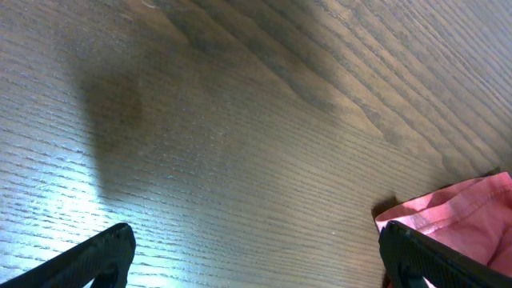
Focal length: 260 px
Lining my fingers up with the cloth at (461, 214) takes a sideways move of 203 mm right.
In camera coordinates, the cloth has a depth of 256 mm.
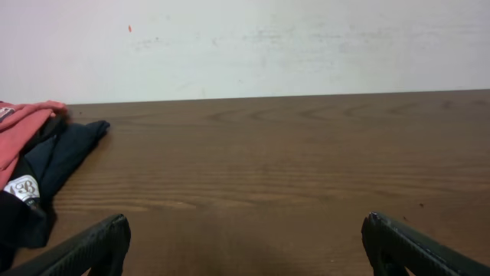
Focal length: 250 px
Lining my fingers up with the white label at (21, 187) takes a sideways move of 275 mm left.
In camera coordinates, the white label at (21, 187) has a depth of 300 mm.
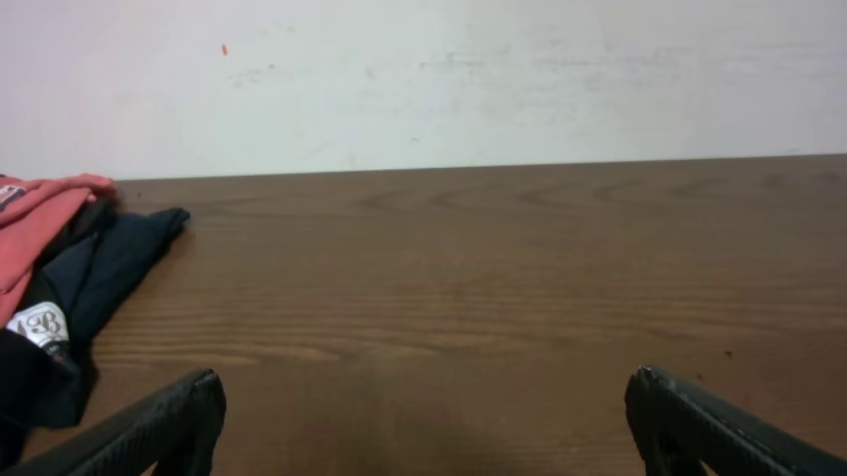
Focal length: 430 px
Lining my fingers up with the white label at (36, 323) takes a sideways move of 275 mm left.
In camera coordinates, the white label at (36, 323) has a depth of 300 mm.
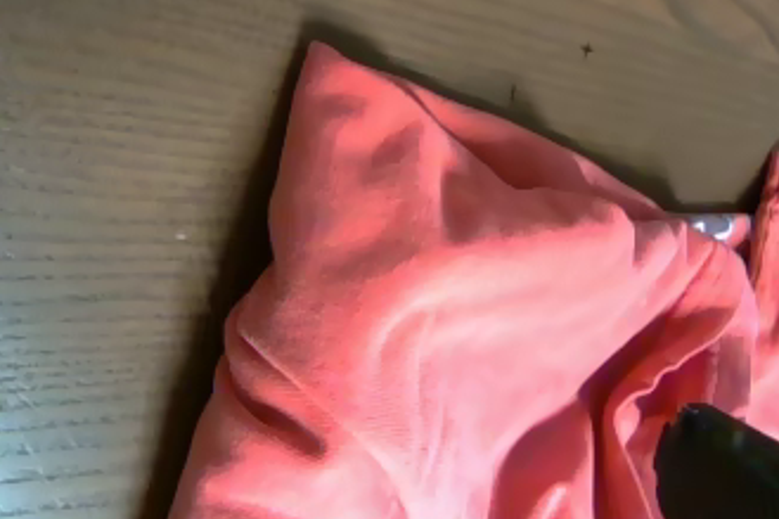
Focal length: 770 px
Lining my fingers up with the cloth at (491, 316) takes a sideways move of 48 mm right.
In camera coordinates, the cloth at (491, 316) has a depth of 203 mm.
